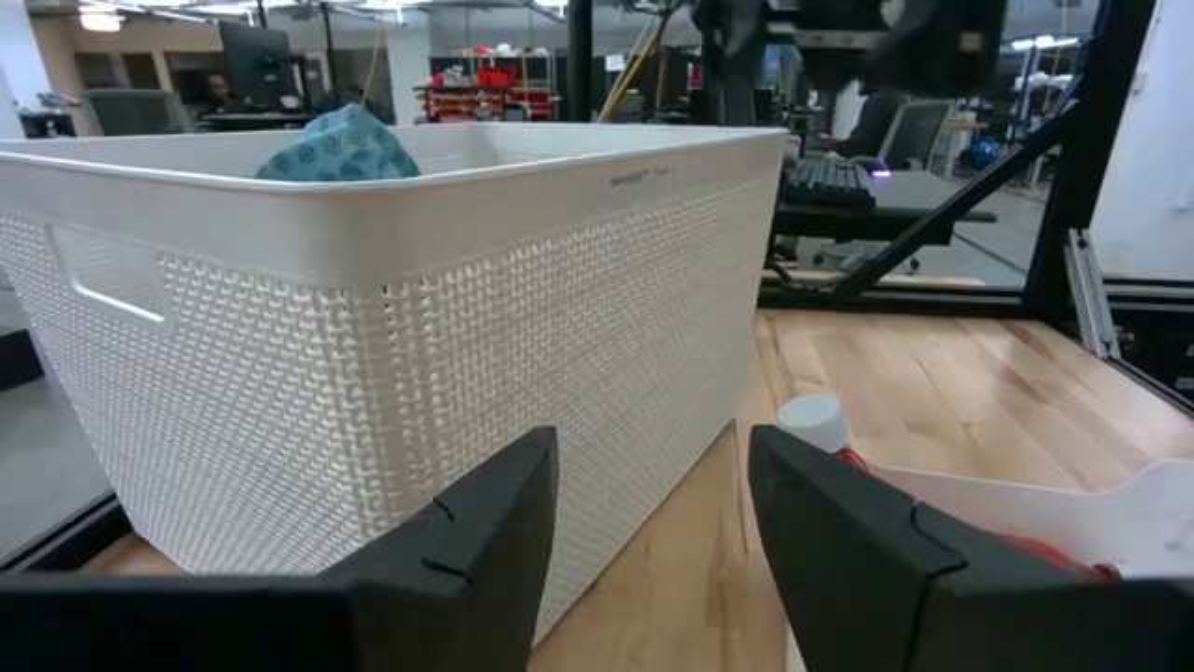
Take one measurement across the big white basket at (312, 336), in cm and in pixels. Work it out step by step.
Physical span: about 40.1 cm
Opposite edges: (57, 372), (741, 383)
Span in pixels = sqrt((741 - 57)^2 + (383 - 372)^2) = 684 px
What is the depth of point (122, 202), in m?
0.189
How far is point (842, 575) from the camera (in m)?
0.073
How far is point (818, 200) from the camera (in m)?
1.064
